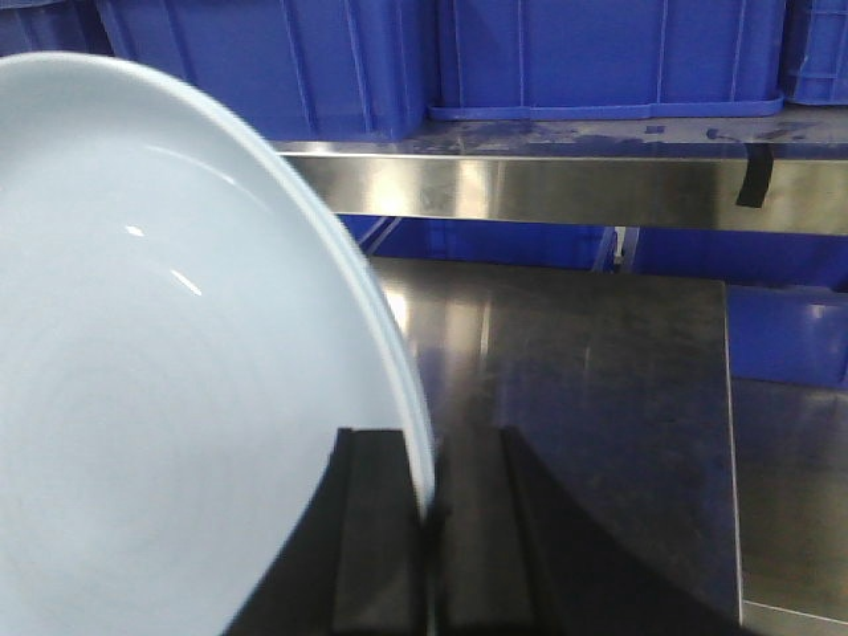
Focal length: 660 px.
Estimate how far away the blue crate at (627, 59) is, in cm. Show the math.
Actual span ≈ 31.8 cm
Edge pixels: (441, 59), (778, 59)
Apparent span = 778 − 441 = 337 px
Depth = focal length × actual span ÷ apparent span = 660 × 31.8 ÷ 337 = 62.3 cm
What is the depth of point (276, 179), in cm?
12.6
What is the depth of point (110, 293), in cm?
16.0
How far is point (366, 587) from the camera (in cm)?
7.8
